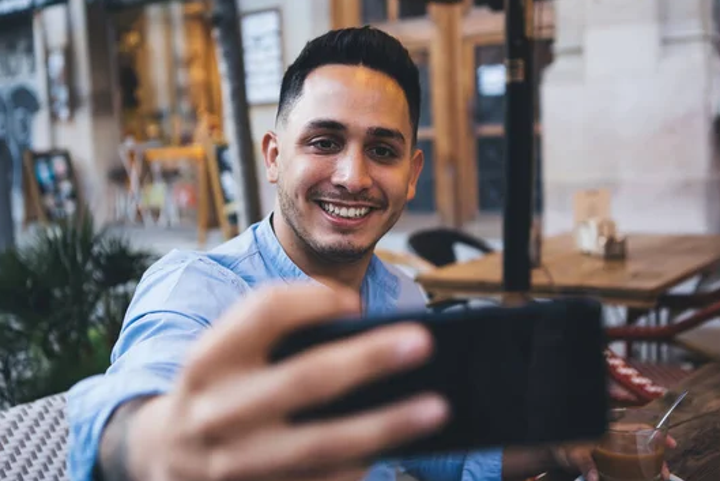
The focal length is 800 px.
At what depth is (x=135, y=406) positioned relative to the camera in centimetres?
70

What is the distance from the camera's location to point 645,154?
6.63 m

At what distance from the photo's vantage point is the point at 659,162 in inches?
259

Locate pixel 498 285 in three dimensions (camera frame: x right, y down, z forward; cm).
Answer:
(58, 19, 333)

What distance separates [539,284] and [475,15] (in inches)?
218

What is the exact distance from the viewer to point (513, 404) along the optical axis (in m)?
0.64

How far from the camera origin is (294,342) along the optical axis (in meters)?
0.52

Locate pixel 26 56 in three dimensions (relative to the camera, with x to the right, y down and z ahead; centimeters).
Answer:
(-529, -291, 1274)

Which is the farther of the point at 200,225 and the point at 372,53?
the point at 200,225

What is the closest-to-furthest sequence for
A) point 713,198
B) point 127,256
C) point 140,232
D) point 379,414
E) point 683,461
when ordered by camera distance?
point 379,414 → point 683,461 → point 127,256 → point 713,198 → point 140,232

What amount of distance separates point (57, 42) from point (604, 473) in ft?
39.7

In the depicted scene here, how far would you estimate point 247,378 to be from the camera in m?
0.50

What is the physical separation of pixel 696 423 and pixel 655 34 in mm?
5521

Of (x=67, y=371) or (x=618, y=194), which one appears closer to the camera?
(x=67, y=371)

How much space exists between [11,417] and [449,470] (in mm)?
863

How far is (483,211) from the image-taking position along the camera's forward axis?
8.42 metres

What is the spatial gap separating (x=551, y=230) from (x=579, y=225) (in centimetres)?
312

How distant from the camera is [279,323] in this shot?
0.50m

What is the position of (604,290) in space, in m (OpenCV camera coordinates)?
(0.96, 0.20, 3.12)

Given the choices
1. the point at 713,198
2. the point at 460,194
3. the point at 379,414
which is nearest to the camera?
the point at 379,414

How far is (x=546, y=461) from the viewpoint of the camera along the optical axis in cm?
138

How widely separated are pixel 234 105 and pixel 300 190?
2252mm

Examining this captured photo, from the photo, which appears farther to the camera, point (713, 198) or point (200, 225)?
point (200, 225)
